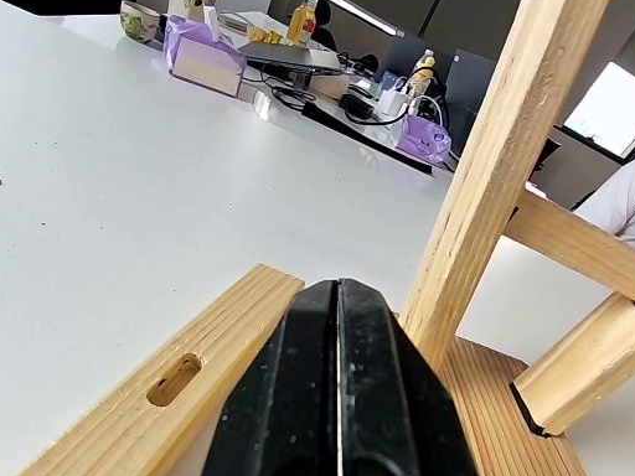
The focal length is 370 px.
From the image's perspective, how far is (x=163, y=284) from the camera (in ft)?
0.729

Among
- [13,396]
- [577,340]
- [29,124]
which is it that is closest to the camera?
[13,396]

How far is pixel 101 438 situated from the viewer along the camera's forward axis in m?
0.130

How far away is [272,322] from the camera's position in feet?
0.666

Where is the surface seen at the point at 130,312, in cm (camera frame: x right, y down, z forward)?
(-9.7, 3.9, 19.7)

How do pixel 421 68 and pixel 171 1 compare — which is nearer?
pixel 171 1

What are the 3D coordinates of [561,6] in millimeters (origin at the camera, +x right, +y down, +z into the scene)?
(88, -83, 140)

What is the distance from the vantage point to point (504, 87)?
0.531 ft

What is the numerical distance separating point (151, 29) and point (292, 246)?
0.504m

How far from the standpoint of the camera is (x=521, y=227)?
0.180 metres

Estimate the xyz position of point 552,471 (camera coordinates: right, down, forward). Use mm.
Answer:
(128, 127, 193)

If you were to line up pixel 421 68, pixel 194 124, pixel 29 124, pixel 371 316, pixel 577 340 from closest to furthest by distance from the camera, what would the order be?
pixel 371 316
pixel 577 340
pixel 29 124
pixel 194 124
pixel 421 68

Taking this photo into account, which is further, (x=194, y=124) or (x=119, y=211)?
(x=194, y=124)

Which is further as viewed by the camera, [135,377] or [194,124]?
[194,124]

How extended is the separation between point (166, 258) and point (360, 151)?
1.621 feet

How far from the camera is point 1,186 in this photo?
235 millimetres

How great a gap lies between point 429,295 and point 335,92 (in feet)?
2.777

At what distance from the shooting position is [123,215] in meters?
0.260

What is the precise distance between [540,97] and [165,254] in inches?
8.56

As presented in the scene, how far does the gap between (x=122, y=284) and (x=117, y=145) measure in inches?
6.81

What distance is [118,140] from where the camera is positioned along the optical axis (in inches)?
13.42

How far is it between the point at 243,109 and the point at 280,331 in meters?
0.549

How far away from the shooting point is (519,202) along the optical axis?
17.6cm
